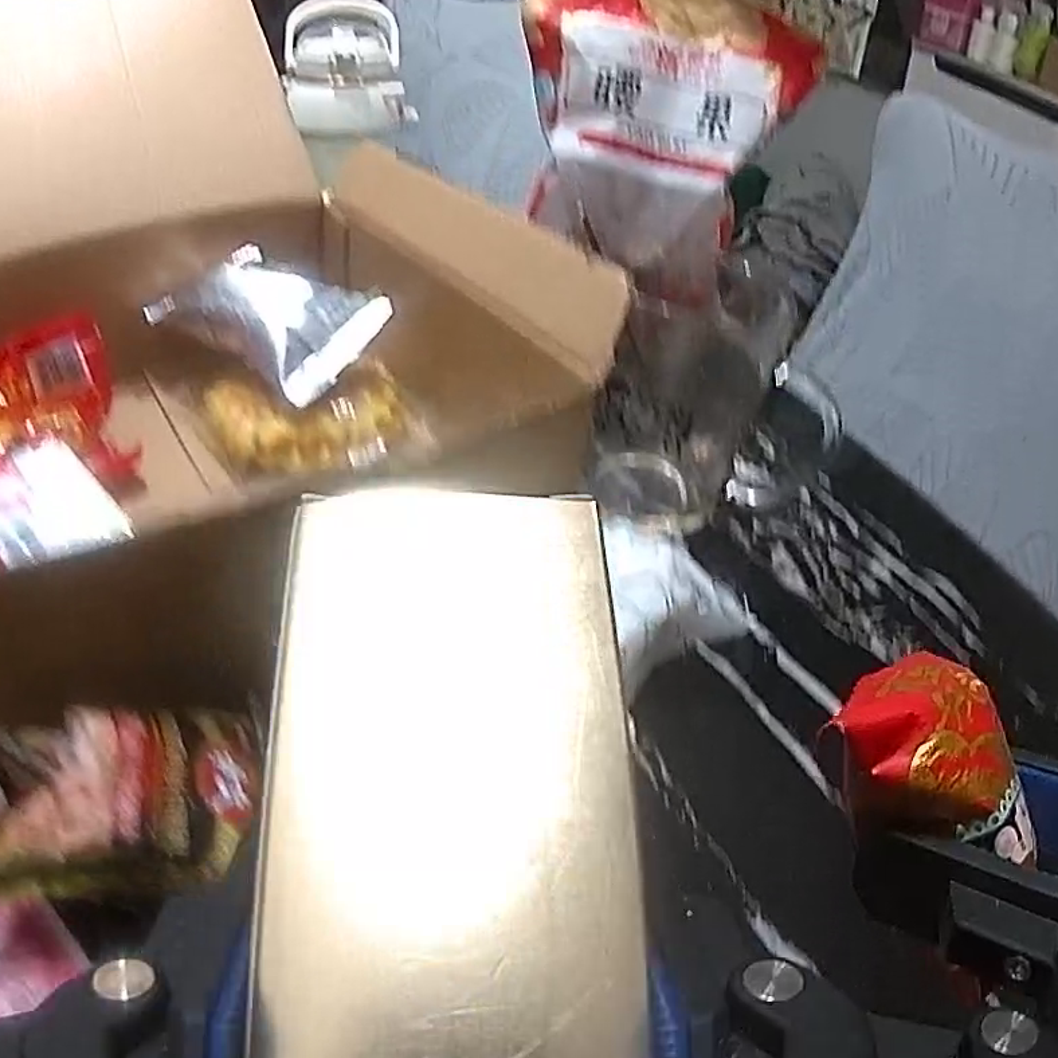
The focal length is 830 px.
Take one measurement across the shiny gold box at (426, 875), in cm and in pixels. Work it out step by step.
Actual size ≈ 4.4 cm
Edge pixels: (259, 875), (639, 875)
Size in the image = 639 - 259 = 380 px
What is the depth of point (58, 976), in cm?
19.1
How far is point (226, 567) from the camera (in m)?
0.228
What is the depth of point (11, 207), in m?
0.336
